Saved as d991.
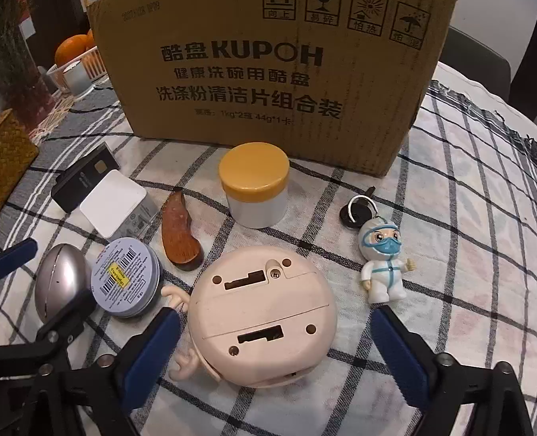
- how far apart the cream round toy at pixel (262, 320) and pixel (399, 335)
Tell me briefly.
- Just about 6cm.
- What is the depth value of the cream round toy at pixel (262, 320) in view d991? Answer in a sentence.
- It's 10cm away.
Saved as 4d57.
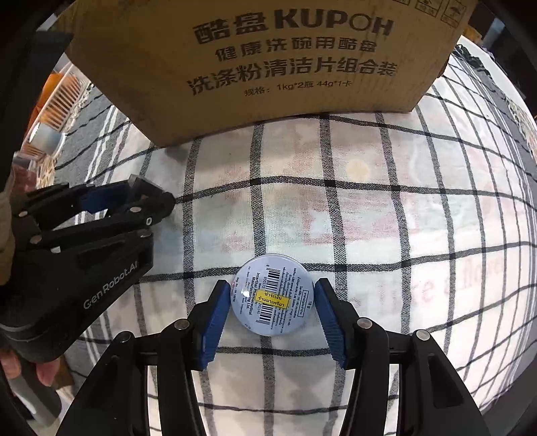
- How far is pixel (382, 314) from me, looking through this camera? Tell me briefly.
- Around 12cm.
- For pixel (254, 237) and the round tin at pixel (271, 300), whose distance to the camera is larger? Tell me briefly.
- pixel (254, 237)
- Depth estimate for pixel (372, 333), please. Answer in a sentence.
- Pixel (372, 333) sits about 7cm away.
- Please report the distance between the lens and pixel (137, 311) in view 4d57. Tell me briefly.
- Looks like 14cm.
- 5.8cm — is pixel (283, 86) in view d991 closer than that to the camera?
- no
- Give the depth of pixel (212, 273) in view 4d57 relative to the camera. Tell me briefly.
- Estimated at 14cm.
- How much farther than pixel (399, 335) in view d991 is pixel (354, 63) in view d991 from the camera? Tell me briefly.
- by 3cm
